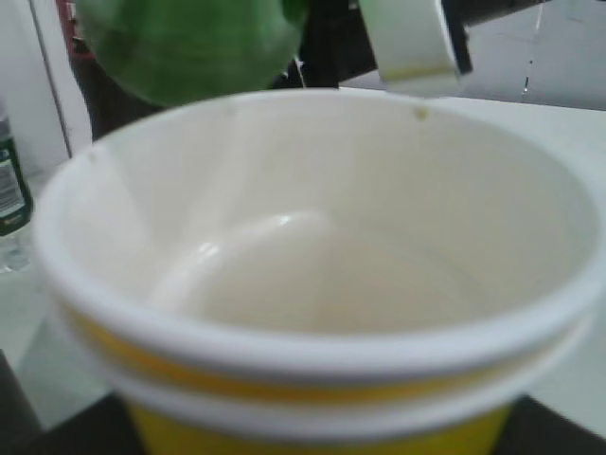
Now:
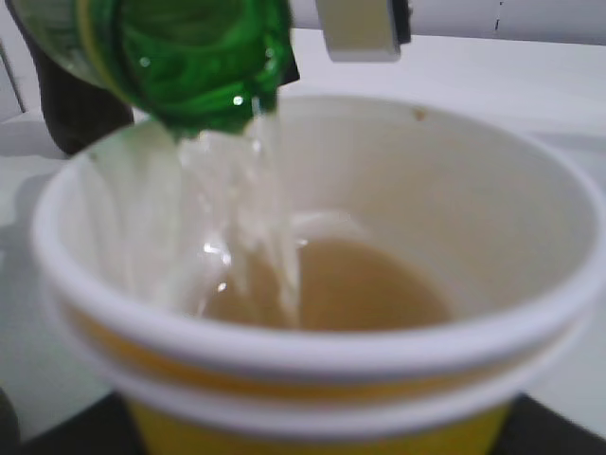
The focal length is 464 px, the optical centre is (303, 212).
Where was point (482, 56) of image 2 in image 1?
[510, 120]
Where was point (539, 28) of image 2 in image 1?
[567, 94]
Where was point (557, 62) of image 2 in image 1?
[586, 128]
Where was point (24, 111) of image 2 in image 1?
[72, 159]
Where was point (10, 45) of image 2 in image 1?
[65, 99]
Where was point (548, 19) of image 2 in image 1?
[576, 86]
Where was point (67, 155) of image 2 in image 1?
hidden
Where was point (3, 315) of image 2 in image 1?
[49, 363]
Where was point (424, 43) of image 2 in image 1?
[453, 105]
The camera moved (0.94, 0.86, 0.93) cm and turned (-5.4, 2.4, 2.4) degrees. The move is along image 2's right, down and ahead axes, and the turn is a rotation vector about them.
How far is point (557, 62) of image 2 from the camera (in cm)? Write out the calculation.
Match in image 1: (586, 128)
Lens distortion: small
Without the rotation = (586, 128) rotated by (5.4, -2.4, -2.4) degrees = (561, 73)
Parallax in y = 73 - 62 = 11 px
Pixels from centre = 73 - 212 = -139 px
Depth = (focal length * move down - pixels from centre * move ahead) / parallax = (464 * 0.86 - (-139) * 0.93) / 11 = (399.04 - (-129.27)) / 11 = 528.31 / 11 = 48.0 cm
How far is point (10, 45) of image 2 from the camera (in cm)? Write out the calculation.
Match in image 1: (65, 99)
Lens distortion: small
Without the rotation = (65, 99) rotated by (5.4, -2.4, -2.4) degrees = (27, 59)
Parallax in x = 27 - 10 = 17 px
Pixels from centre = 27 - 303 = -276 px
Depth = (focal length * move right - pixels from centre * move ahead) / parallax = (464 * 0.94 - (-276) * 0.93) / 17 = (436.16 - (-256.68)) / 17 = 692.84 / 17 = 40.8 cm
